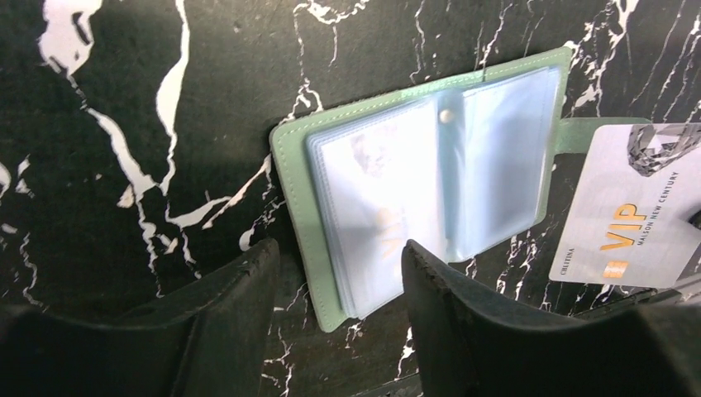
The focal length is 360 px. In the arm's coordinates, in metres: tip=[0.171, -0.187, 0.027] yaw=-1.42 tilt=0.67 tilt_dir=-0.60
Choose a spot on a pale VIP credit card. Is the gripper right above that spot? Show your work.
Pale VIP credit card: at (631, 240)
Spot straight below the gripper: (335, 241)
Gap right in the picture ≈ 0.118 m
Gap up in the picture ≈ -0.002 m
Picture right, in the arm's axes = (cos(yaw), sin(yaw)) = (cos(-1.42), sin(-1.42)) = (0.150, -0.989)
Picture up, in the arm's axes = (-sin(yaw), cos(yaw)) = (0.989, 0.150)
Move = gap right × picture right + gap up × picture up = 0.118 × (0.150, -0.989) + (-0.002) × (0.989, 0.150) = (0.016, -0.117) m
New position = tip + move = (0.171, -0.187) + (0.016, -0.117) = (0.187, -0.304) m
Distance to move = √(0.016² + (-0.117)²) = 0.118 m
Lined up (within 0.02 m)? 0.118 ≥ 0.02, so no
